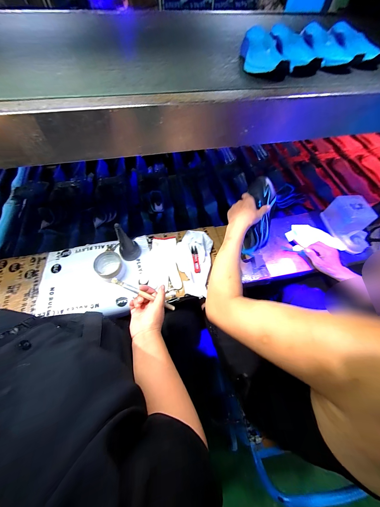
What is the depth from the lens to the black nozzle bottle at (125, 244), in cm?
60.3
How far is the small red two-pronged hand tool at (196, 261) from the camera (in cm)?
66.0
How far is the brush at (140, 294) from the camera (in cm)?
45.7
